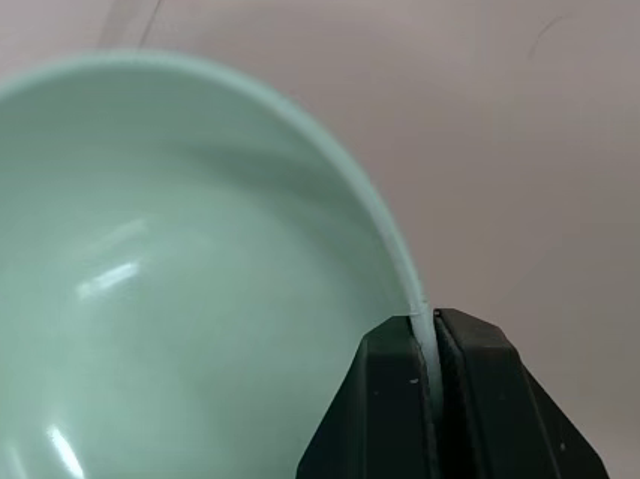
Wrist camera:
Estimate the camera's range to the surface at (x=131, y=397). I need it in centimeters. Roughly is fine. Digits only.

14

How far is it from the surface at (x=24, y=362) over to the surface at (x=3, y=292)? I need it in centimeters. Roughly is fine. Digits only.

2

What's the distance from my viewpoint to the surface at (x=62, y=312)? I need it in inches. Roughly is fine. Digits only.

6

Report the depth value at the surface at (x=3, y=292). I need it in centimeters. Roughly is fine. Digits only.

15

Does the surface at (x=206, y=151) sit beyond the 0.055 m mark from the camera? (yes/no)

yes

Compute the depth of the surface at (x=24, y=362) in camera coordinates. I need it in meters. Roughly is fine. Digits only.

0.15

